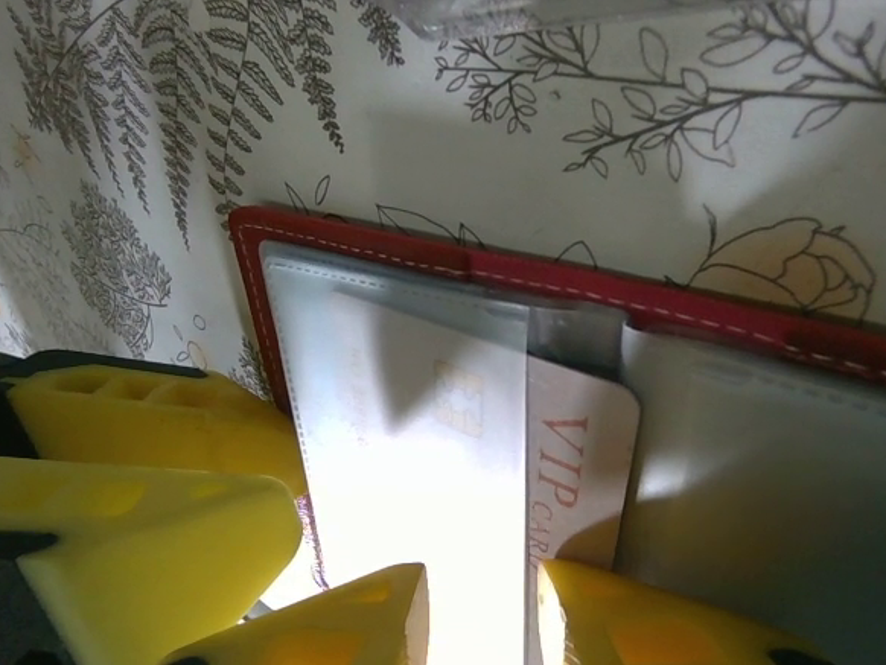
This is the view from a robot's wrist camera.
Input: If the photo were cut along a vertical line running between the grey-white card seen at <428, 432> and the VIP card seen at <583, 455>, which piece would hold the VIP card seen at <583, 455>, the right or left one?
(A) left
(B) right
Output: B
Input: From the camera's view, the grey-white card seen at <428, 432> is not on which side of the VIP card seen at <583, 455>: right or left?
(A) left
(B) right
Output: B
